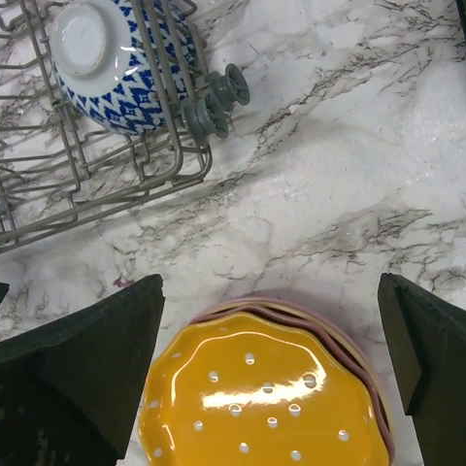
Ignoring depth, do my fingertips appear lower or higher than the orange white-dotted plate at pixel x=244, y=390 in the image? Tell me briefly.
In the image, the fingertips appear higher than the orange white-dotted plate at pixel x=244, y=390.
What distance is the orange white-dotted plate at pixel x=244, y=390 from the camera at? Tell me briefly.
The camera is 29.4 centimeters from the orange white-dotted plate at pixel x=244, y=390.
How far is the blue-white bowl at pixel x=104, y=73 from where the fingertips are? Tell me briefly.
My estimate: 21.6 centimeters.
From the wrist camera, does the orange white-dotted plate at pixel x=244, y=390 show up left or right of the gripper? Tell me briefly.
Left.
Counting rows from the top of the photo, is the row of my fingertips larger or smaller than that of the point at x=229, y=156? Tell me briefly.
The row number is larger for the fingertips.
